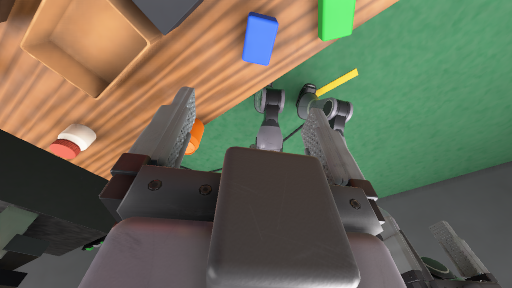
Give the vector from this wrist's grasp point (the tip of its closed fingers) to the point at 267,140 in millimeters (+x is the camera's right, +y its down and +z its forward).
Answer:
(50, 13, 600)

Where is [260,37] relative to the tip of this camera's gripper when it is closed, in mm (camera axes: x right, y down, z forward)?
(10, -148, 143)

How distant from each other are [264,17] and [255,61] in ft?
0.217

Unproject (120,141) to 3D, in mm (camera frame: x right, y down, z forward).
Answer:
(-381, -7, 512)

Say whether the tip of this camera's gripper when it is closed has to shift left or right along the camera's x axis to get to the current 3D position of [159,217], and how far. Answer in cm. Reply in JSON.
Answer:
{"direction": "left", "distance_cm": 2.9}

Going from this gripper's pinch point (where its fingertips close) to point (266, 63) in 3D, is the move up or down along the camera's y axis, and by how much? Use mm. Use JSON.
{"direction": "up", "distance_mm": 117}

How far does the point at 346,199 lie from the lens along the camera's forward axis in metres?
0.077

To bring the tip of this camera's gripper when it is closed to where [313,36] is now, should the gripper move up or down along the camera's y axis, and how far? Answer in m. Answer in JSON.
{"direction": "up", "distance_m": 0.172}

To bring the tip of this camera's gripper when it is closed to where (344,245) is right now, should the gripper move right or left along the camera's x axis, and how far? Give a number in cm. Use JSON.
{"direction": "right", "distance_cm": 2.2}

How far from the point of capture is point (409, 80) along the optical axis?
119.9 centimetres

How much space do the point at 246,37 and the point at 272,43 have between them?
4.4 cm

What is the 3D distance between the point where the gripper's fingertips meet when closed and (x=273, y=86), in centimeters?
112.8

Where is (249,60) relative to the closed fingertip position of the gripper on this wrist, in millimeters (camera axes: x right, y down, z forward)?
(-9, -121, 168)

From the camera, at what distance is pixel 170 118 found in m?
0.108

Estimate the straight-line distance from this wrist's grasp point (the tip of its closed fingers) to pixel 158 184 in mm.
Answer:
105

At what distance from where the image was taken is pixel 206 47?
35.0 cm

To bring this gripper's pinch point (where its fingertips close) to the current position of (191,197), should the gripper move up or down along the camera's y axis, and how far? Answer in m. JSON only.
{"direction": "down", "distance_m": 0.046}

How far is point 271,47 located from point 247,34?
45 millimetres

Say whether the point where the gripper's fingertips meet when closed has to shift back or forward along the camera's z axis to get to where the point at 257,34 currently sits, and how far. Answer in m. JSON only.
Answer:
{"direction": "forward", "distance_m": 0.140}

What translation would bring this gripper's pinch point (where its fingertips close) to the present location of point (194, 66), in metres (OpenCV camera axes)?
(-0.123, -0.132, 0.218)
